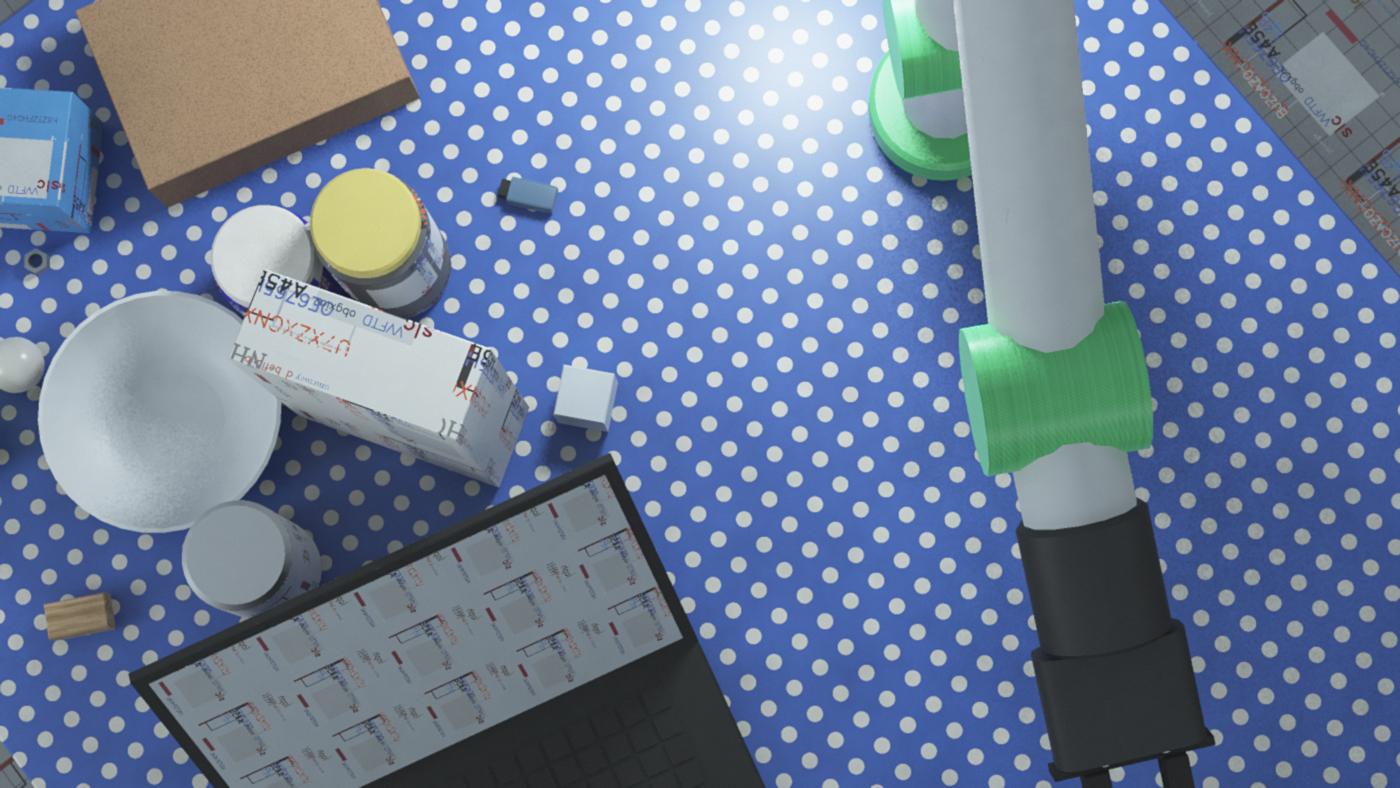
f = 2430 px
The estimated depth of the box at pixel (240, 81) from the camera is 6 feet.
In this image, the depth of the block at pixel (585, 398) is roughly 6 feet.
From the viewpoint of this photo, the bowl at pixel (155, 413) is 6 feet away.
